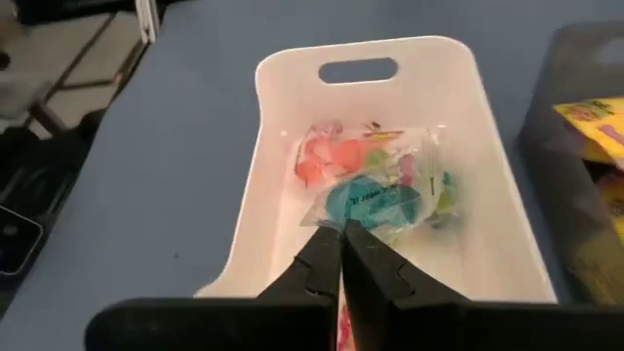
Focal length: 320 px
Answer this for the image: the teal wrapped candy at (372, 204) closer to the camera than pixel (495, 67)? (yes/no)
Yes

